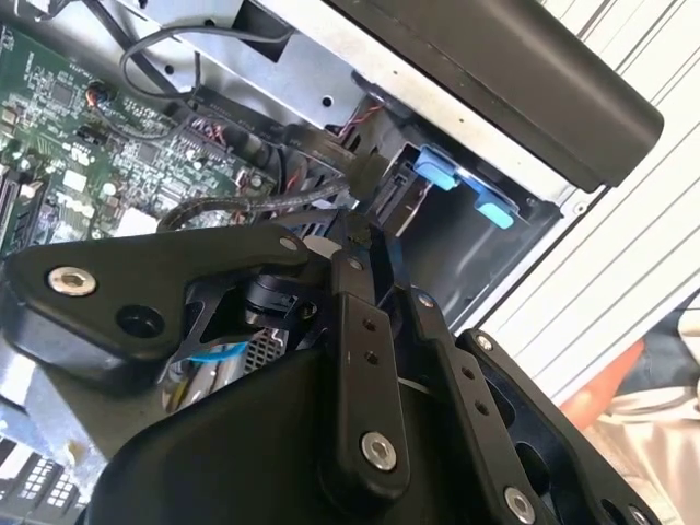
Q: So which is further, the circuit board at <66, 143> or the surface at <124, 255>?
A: circuit board at <66, 143>
